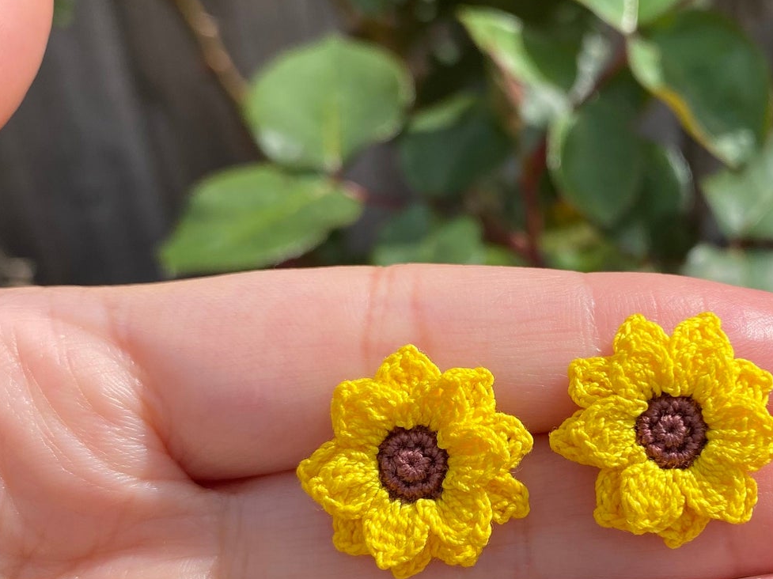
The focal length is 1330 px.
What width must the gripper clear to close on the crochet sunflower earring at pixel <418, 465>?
approximately 2 cm

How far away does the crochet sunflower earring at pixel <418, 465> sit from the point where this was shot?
approximately 14 cm

